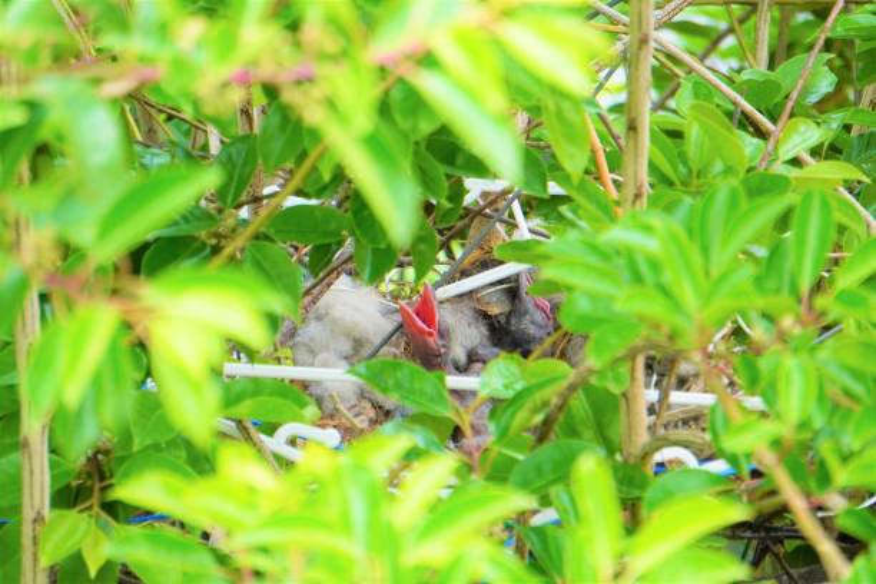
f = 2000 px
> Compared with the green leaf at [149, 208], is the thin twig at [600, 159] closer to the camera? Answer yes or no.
No
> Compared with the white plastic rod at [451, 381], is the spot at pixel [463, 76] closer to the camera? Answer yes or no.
Yes
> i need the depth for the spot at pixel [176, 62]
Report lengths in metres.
0.916 metres from the camera.
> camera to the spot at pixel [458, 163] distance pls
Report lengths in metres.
About 1.273 metres.
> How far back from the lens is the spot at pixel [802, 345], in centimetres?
Somewhere near 104.2 centimetres.
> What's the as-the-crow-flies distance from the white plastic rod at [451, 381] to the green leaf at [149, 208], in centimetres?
Estimated: 44.1 centimetres.
